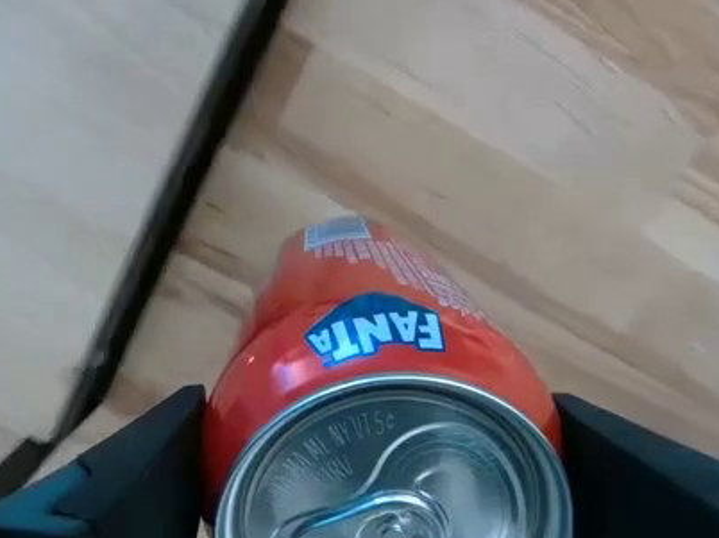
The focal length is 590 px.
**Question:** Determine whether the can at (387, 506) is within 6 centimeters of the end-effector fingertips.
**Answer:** yep

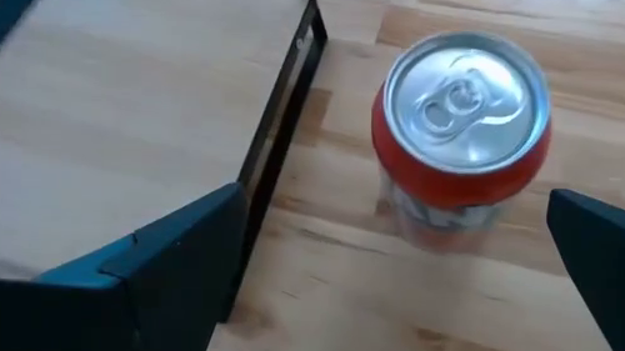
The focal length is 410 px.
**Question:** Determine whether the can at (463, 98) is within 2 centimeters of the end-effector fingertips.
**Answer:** nope

